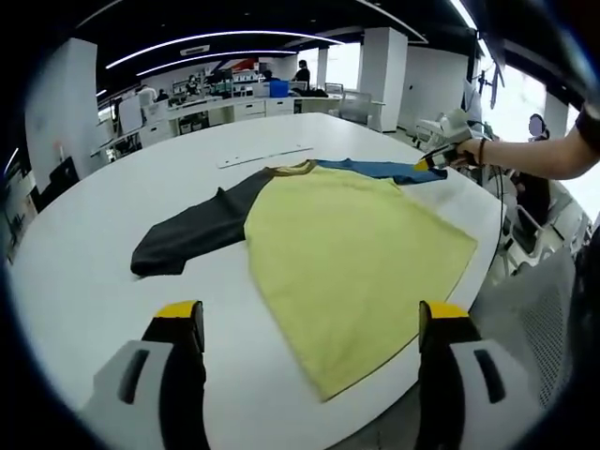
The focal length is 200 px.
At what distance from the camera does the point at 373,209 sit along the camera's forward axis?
0.35 meters

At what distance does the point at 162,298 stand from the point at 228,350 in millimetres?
121

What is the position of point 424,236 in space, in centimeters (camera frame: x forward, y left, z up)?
(30.1, -19.9, -2.6)

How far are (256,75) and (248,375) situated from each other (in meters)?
6.27

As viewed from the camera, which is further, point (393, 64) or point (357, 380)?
point (393, 64)

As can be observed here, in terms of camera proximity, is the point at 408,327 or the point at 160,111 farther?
the point at 160,111

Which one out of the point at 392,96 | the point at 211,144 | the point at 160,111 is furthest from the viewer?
the point at 392,96

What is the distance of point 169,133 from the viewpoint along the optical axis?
5.352 ft

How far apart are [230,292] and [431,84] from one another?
5061 mm

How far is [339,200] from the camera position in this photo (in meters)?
0.37

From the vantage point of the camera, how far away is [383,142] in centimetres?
70.7

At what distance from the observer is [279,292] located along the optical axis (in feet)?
0.73

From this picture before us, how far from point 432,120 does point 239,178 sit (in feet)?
15.54

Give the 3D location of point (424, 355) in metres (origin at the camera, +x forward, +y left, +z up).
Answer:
(0.066, -0.054, -0.063)

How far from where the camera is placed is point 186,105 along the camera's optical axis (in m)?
3.29

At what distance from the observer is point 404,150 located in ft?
2.14

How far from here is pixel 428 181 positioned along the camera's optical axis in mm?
468

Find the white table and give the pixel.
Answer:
(83,281)
